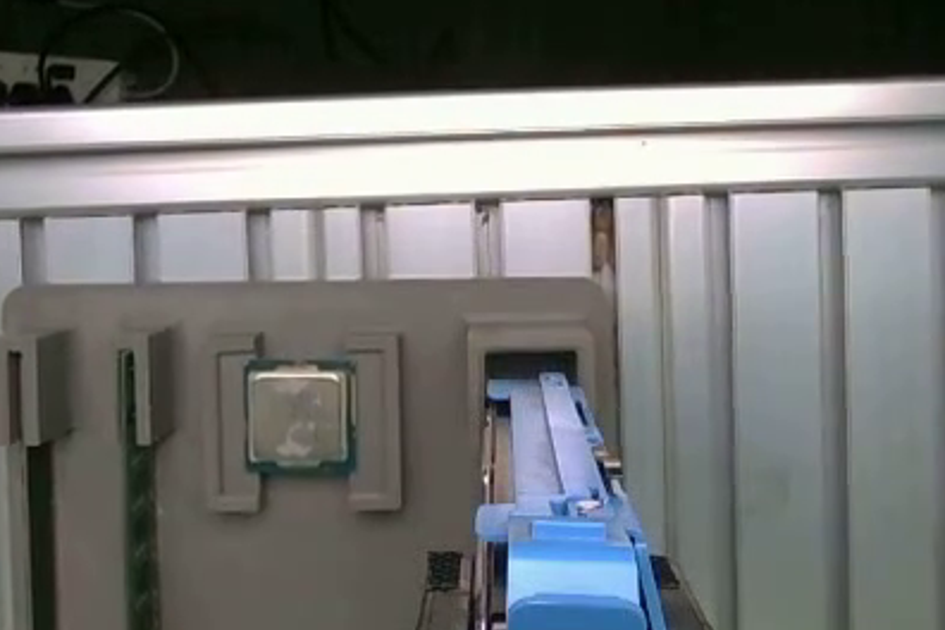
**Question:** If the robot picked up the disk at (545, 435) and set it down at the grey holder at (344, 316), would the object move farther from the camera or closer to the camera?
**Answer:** Farther

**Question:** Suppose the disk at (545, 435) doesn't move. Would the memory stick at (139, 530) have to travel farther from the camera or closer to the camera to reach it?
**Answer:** Closer

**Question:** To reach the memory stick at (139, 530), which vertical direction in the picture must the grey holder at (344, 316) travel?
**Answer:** Down

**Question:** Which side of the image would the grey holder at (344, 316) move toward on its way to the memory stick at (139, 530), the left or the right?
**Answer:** Left

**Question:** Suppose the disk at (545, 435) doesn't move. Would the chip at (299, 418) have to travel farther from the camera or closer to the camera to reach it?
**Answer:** Closer

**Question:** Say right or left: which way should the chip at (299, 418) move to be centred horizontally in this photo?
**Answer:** Right

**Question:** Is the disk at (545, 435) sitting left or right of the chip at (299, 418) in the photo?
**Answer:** Right

